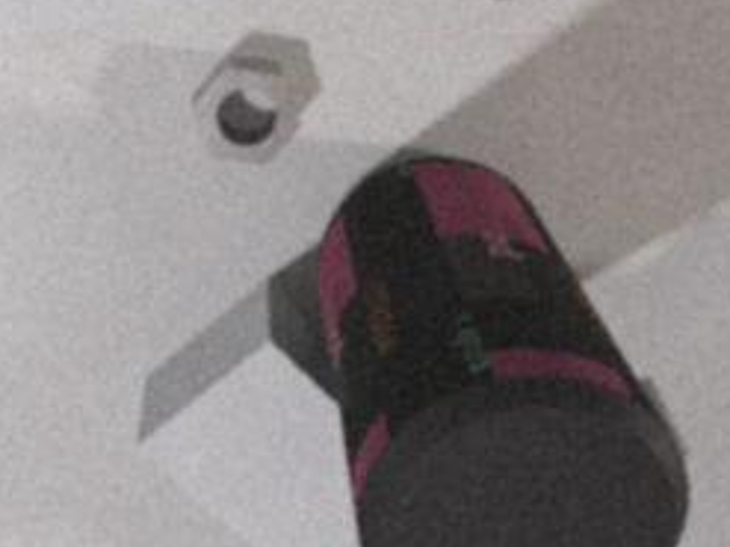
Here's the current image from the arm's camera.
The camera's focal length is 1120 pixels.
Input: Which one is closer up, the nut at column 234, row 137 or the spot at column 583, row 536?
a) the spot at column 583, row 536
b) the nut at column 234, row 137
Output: a
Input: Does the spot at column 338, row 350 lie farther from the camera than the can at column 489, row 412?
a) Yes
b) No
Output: a
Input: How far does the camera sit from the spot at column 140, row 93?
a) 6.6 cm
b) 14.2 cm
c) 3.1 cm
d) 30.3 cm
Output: d
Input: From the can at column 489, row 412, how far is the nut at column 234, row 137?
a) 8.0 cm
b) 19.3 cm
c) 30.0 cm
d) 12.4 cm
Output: d
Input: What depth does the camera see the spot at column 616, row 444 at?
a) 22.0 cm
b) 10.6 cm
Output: a
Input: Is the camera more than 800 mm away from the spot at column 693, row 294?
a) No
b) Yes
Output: a
